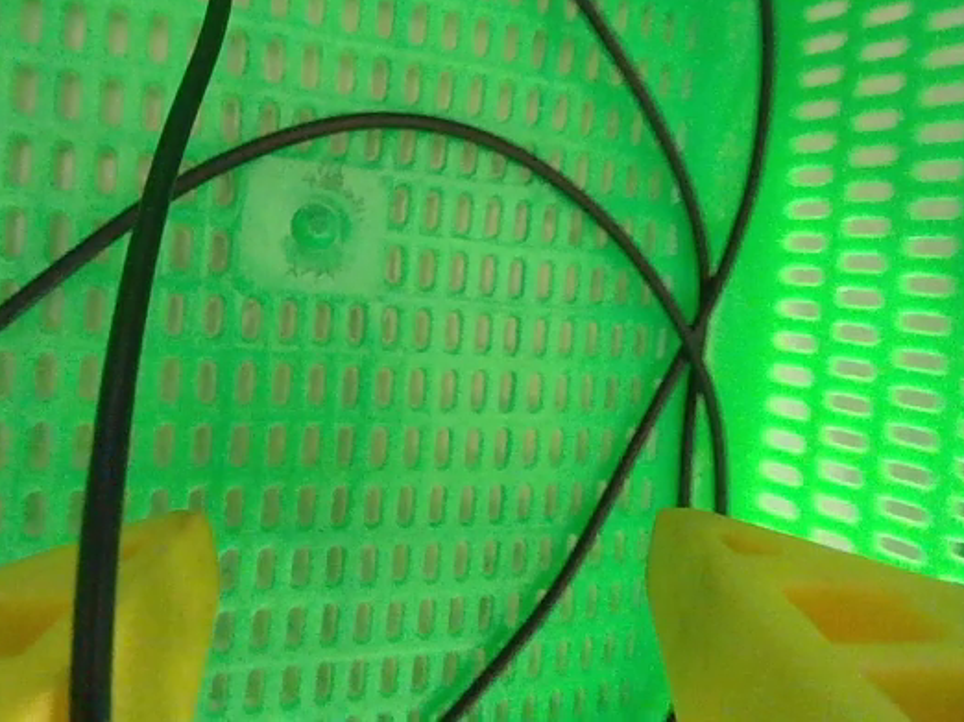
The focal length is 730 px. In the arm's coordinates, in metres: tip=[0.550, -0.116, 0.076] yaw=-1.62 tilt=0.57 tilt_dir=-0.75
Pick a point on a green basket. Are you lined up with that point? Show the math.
Green basket: pixel (405, 361)
Spot straight below the gripper: (336, 456)
Error right in the image ≈ 0.014 m
Error up in the image ≈ 0.018 m
Image right, in the arm's axes = (cos(yaw), sin(yaw)) = (cos(-1.62), sin(-1.62)) = (-0.049, -0.999)
Image up, in the arm's axes = (-sin(yaw), cos(yaw)) = (0.999, -0.049)
Move = error right · image right + error up · image up = 0.014 · (-0.049, -0.999) + 0.018 · (0.999, -0.049) = (0.017, -0.015) m
Target = tip + move = (0.550, -0.116) + (0.017, -0.015) = (0.567, -0.131) m
Length of the move = √(0.017² + (-0.015)²) = 0.023 m
Lined up (within 0.02 m)? 0.023 ≥ 0.02, so no
